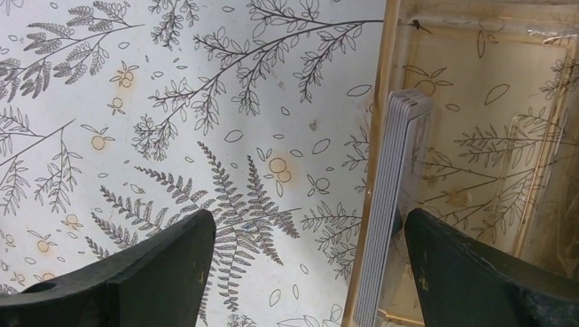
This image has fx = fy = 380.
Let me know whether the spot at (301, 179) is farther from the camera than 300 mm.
No
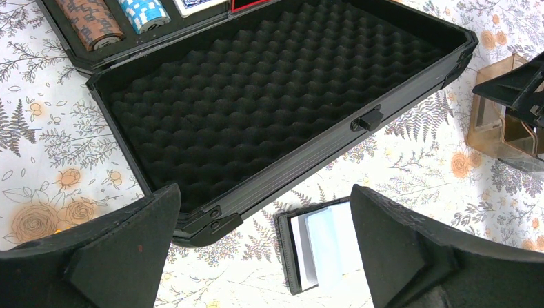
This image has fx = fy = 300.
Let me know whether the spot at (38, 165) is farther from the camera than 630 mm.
No
